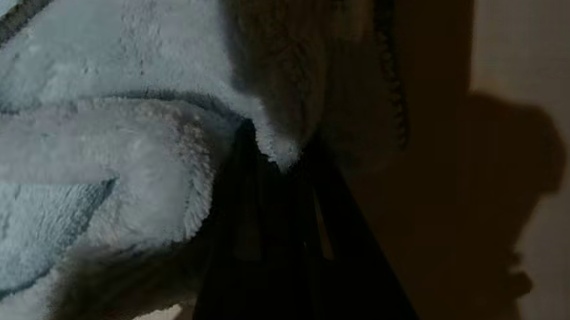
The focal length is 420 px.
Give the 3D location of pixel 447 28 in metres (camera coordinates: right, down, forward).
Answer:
(0.057, -0.047, 0.154)

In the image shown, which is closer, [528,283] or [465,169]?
[465,169]

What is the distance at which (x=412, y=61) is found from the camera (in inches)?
6.16

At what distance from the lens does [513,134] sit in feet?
0.566

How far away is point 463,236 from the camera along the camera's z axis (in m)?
0.189

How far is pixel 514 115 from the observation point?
170 millimetres

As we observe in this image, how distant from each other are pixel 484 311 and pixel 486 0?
0.452 ft

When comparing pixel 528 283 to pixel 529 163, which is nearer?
pixel 529 163

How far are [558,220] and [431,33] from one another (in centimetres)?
10.1

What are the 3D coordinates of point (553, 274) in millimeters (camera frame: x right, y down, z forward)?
(118, 51, 201)

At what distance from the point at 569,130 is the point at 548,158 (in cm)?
1.3

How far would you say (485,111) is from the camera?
16.7 centimetres

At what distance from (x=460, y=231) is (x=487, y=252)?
1.8 cm

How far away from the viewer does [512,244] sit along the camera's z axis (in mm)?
193

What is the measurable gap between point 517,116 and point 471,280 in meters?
0.076

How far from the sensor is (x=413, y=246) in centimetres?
18.7

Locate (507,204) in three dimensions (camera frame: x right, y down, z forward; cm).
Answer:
(9.1, 1.8, 18.5)

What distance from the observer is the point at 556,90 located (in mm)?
168

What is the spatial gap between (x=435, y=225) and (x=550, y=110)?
62mm

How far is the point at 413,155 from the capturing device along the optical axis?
170 millimetres

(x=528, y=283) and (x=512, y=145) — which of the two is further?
(x=528, y=283)
